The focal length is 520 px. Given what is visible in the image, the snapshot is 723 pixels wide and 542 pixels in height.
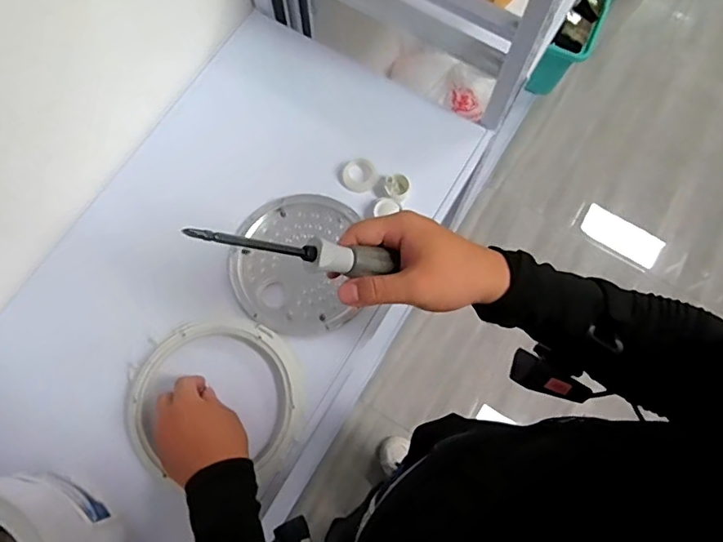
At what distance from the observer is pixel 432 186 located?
2.587 ft

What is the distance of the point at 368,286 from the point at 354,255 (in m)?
0.027

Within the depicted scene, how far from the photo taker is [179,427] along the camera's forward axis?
1.720 feet

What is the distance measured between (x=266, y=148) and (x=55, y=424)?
461mm

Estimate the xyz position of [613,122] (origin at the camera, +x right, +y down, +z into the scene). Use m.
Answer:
(0.930, -0.549, 1.917)

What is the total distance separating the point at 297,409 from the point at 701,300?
214.7cm

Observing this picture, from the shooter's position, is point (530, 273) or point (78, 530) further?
point (78, 530)

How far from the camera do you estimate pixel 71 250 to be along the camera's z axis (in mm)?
687

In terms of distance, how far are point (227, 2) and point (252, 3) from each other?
0.154 ft

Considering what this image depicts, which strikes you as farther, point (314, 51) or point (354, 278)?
point (314, 51)

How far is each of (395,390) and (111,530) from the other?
1295 mm

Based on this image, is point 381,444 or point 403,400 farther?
point 403,400

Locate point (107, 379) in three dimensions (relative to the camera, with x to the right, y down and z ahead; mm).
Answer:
(-330, 142, 676)

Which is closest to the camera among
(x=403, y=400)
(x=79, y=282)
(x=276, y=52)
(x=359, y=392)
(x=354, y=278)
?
(x=354, y=278)

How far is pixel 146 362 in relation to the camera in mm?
611

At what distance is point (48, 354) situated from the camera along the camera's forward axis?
649 millimetres

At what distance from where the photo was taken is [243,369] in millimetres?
621

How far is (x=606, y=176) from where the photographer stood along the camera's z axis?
1994mm

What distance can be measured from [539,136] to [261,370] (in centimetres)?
155.0

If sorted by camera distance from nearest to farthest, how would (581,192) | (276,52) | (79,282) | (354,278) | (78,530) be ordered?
(354,278), (78,530), (79,282), (276,52), (581,192)

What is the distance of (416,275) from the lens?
0.387 m

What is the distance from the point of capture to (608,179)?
1998 millimetres

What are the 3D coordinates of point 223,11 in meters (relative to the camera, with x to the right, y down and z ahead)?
(-0.197, -0.371, 0.744)
